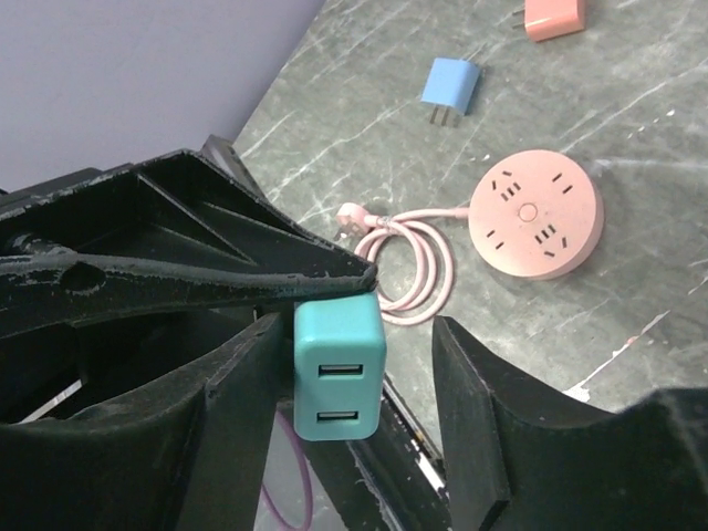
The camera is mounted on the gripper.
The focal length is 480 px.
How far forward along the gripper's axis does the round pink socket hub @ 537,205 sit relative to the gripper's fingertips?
Approx. 192 millimetres.

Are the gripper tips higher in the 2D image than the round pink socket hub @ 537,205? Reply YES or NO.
NO.

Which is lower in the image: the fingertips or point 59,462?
Point 59,462.

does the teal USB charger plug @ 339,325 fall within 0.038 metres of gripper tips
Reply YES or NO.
YES.

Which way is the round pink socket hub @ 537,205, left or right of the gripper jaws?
Right.

